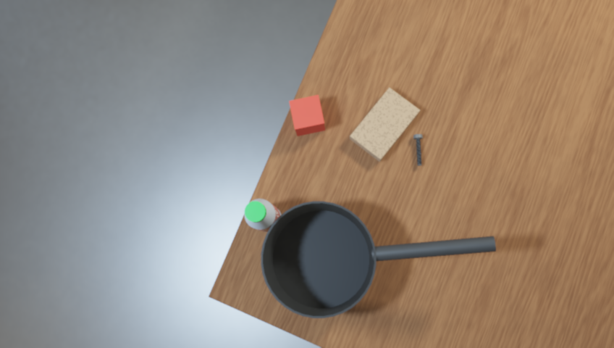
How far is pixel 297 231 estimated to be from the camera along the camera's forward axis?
86.1 centimetres

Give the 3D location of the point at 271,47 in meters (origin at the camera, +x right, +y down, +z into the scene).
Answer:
(-0.125, -0.441, 1.809)

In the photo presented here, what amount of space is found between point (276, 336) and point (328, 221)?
91.3cm

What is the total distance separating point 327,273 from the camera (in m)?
0.847

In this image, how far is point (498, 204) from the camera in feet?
2.788

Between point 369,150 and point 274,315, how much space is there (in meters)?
0.312

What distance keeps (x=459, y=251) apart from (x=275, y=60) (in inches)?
48.22

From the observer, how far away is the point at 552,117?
86.6cm

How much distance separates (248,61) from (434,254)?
4.075 feet

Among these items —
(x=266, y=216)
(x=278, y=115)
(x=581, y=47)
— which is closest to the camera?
(x=266, y=216)

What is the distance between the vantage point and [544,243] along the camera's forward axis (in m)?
0.835

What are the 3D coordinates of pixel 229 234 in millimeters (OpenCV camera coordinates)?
(-255, 200, 1713)

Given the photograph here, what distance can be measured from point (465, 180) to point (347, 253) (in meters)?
0.230

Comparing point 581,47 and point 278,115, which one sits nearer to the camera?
point 581,47

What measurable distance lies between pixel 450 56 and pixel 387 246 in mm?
361

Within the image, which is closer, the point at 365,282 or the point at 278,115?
the point at 365,282

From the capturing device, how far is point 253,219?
0.739 meters

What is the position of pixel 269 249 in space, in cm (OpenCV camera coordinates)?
(-5.9, 11.8, 81.9)

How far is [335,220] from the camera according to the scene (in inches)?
33.84

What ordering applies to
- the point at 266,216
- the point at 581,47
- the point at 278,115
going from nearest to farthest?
the point at 266,216 < the point at 581,47 < the point at 278,115

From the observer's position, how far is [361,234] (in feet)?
2.798

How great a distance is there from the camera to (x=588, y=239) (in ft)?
2.727

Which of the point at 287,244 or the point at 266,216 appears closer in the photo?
the point at 266,216
